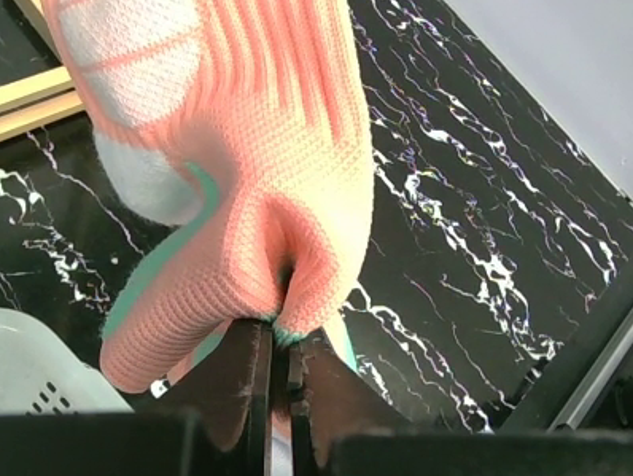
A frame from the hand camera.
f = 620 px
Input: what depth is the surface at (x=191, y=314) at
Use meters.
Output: around 0.12 m
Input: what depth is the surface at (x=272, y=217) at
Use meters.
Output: around 0.11 m
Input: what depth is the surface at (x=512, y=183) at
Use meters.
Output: around 0.67 m
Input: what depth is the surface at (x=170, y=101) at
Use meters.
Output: around 0.13 m
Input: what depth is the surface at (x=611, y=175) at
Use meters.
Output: around 0.76 m
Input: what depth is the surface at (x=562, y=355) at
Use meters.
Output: around 0.59 m
